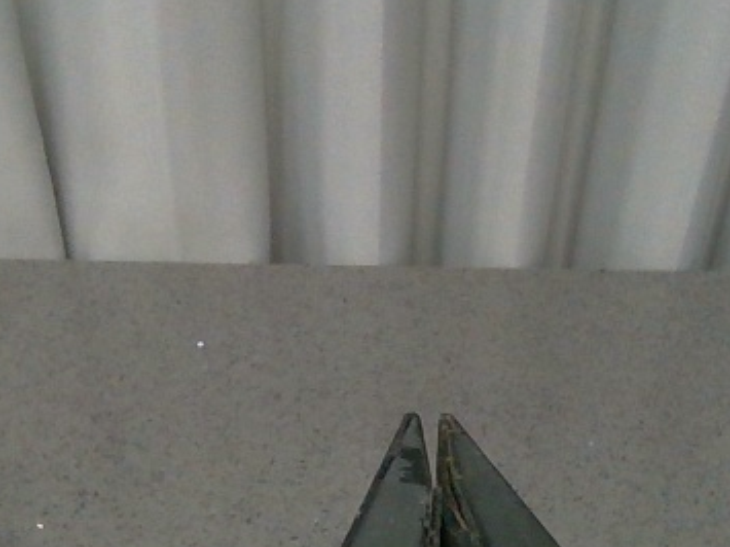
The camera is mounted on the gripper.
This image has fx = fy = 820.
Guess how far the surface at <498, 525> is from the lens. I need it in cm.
Close to 8.0 centimeters.
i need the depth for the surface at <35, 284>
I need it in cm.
The camera is 65.1 centimeters from the surface at <35, 284>.
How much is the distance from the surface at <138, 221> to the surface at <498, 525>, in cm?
Close to 63.4 centimeters.
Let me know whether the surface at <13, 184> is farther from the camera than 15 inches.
yes
